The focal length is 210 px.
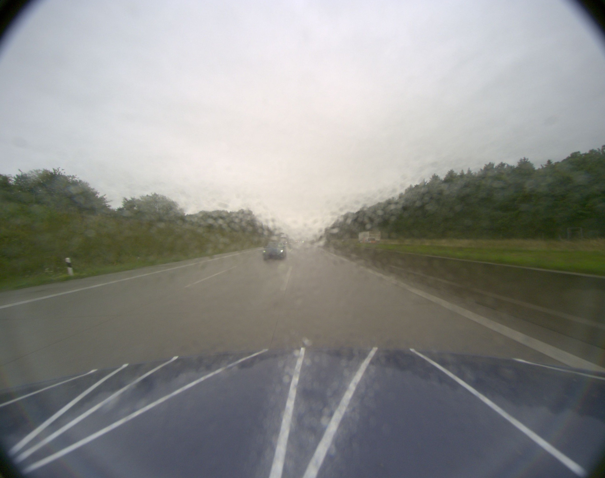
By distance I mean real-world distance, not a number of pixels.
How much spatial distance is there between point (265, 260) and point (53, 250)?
1402cm

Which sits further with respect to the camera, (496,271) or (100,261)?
(100,261)

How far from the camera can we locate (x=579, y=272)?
4028mm

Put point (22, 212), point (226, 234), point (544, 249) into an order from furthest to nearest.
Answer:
point (226, 234) > point (544, 249) > point (22, 212)

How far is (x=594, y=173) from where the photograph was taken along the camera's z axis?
25.1 m

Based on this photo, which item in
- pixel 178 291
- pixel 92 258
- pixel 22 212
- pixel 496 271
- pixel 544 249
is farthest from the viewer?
pixel 544 249

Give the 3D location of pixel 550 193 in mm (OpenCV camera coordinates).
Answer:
(31008, -5963, 26725)

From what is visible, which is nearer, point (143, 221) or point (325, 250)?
point (325, 250)

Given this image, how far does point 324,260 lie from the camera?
16650mm

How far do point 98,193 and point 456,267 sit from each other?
4027 cm

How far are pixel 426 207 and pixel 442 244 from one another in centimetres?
4088

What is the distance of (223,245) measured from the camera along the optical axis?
42.5 m

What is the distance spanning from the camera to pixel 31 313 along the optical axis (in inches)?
216

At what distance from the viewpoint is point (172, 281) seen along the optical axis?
9.38 meters

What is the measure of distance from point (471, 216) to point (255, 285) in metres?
60.0

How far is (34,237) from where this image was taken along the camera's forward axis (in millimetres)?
14270

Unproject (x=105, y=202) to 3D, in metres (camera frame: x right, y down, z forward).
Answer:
(-25.91, -5.09, 27.79)

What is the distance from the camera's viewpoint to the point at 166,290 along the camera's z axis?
762 cm

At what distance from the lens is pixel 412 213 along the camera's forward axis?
78.4 m

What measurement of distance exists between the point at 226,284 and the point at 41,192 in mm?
31373

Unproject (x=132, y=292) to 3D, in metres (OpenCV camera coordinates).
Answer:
(-6.10, 1.82, 7.57)

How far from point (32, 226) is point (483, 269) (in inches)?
1069

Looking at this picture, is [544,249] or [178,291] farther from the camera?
[544,249]
